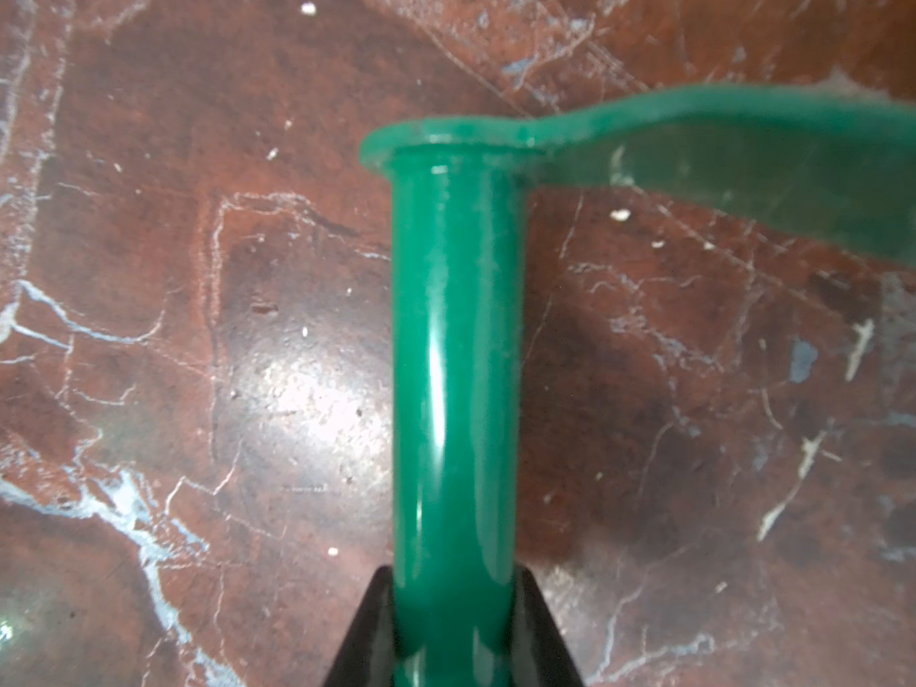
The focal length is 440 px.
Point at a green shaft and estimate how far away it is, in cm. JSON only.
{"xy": [430, 563], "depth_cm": 7.3}
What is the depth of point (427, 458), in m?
0.07
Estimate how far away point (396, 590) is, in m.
0.08
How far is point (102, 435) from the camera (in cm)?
12.5
